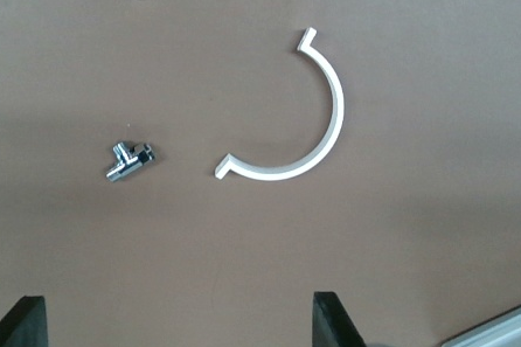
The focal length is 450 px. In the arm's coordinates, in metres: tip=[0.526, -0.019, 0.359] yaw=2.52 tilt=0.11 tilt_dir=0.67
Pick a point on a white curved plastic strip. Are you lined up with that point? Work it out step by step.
White curved plastic strip: at (231, 164)
Spot straight below the gripper: (211, 126)
Error right in the image: about 0.024 m
Error up in the image: about -0.040 m
Image right, in the arm's axes = (cos(yaw), sin(yaw)) = (cos(2.52), sin(2.52)) = (-0.813, 0.582)
Image up, in the arm's axes = (-sin(yaw), cos(yaw)) = (-0.582, -0.813)
Move = error right * image right + error up * image up = 0.024 * (-0.813, 0.582) + (-0.040) * (-0.582, -0.813) = (0.004, 0.046) m
Goal = tip + move = (0.526, -0.019) + (0.004, 0.046) = (0.530, 0.027) m
Distance to move = sqrt(0.004^2 + 0.046^2) = 0.046 m
Lined up (within 0.02 m)? 0.046 >= 0.02, so no
